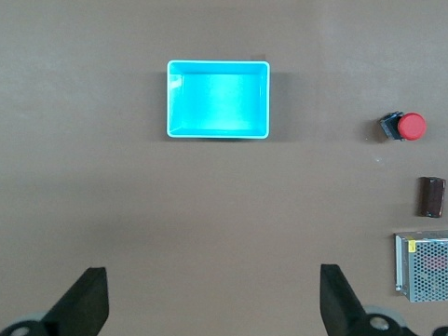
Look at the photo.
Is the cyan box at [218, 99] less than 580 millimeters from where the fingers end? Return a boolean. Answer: True
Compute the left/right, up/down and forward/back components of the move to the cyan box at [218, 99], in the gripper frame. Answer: 23 millimeters left / 88 millimeters up / 427 millimeters forward
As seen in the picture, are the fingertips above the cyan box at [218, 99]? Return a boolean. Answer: False
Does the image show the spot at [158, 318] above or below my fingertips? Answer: Below
